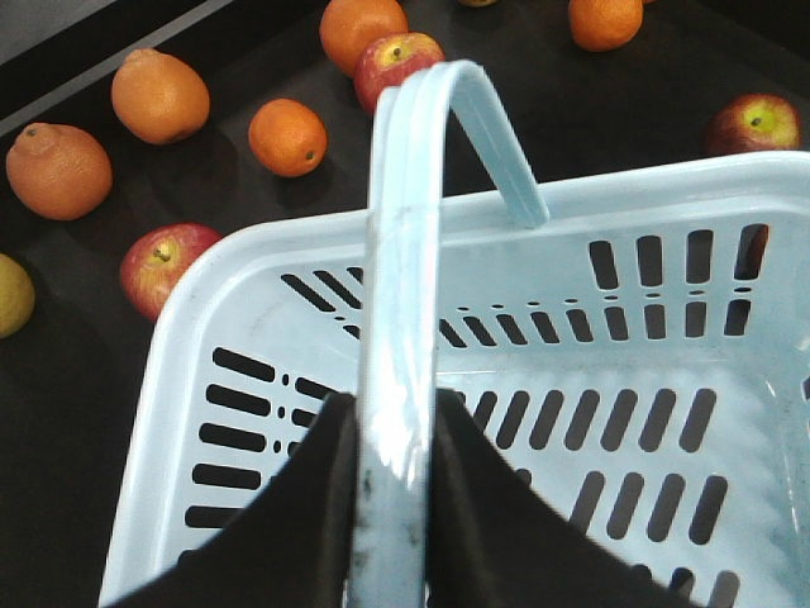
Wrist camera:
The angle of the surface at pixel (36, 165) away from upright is 53 degrees.
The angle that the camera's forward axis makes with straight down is 29 degrees.
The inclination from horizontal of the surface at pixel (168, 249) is 4 degrees.
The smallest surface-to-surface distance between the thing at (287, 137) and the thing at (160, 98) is 77 mm.
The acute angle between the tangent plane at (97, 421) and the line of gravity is 90 degrees.
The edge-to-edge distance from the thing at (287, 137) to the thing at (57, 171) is 146 mm.
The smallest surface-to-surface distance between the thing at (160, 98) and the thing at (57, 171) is 31 mm.
